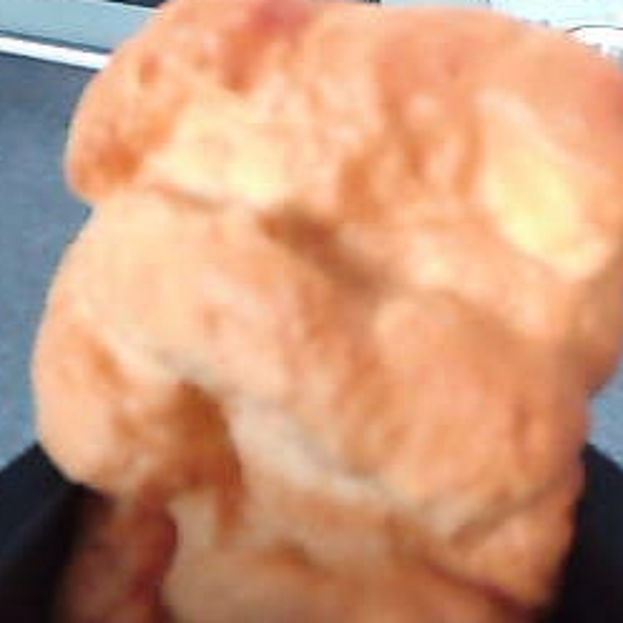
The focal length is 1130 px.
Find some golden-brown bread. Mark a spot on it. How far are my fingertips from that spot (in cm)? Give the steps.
Where the fingertips would meet: pixel (313, 431), depth ≈ 12.3 cm
Golden-brown bread: pixel (350, 315), depth ≈ 8.1 cm
Ahead = object depth - fingertip depth = 8.1 - 12.3 = -4.2 cm
Right of the fingertips ≈ 0.2 cm
Down from the fingertips ≈ -1.8 cm
Total distance = √(ahead² + right² + down²) = √((-4.2)² + 0.2² + (-1.8)²) = 4.6 cm
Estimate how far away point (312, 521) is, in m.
0.081
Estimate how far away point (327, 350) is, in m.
0.079
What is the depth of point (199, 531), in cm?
8.4
